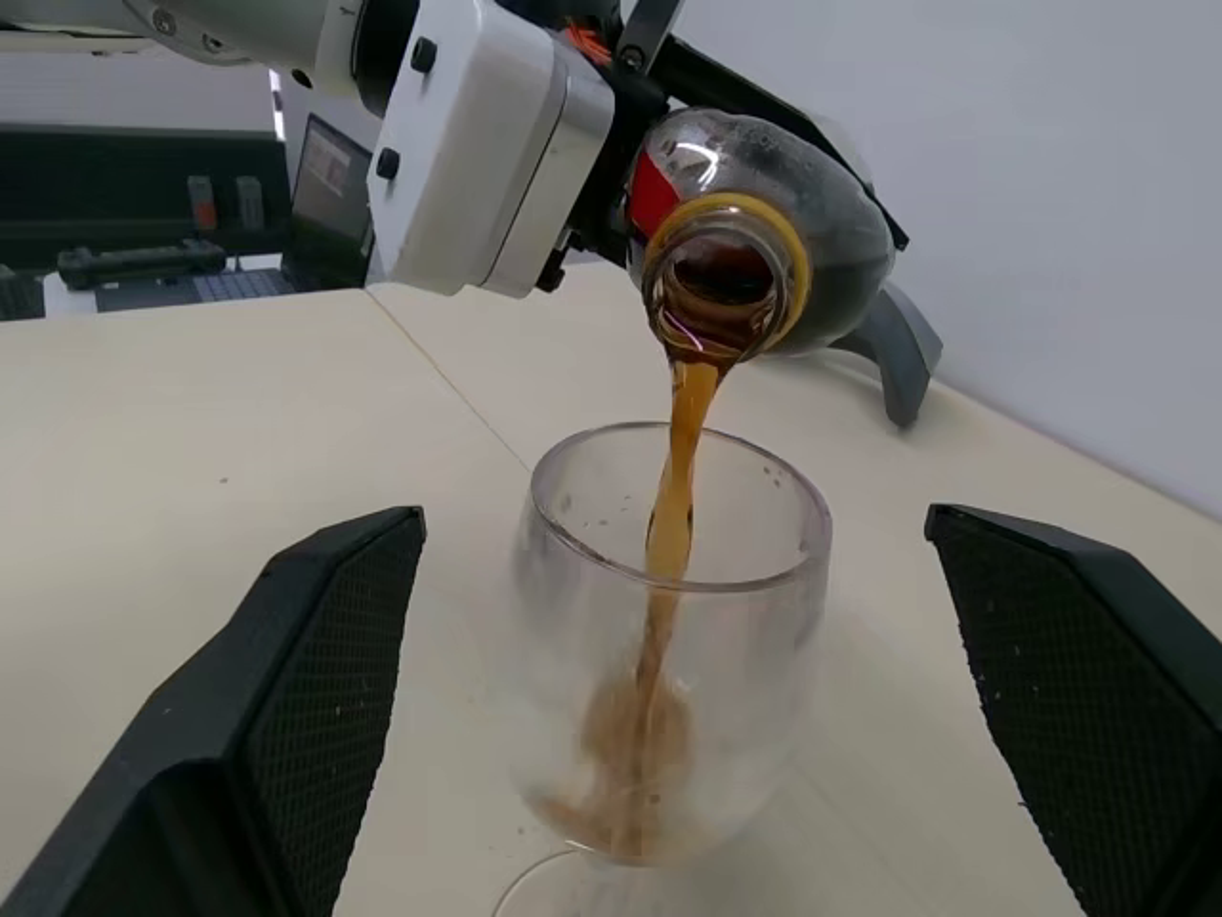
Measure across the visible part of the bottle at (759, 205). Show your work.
True size: about 4.3 cm
Edge pixels: (759, 121), (759, 350)
Size in pixels = 350 - 121 = 229 px
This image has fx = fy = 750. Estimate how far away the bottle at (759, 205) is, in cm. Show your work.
Depth = focal length * true size / size in pixels = 750 * 4.3 / 229 = 14.1 cm
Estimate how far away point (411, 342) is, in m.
0.61
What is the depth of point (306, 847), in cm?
6.6
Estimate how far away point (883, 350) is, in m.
0.58
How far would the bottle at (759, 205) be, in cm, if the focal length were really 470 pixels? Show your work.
Depth = focal length * true size / size in pixels = 470 * 4.3 / 229 = 8.8 cm
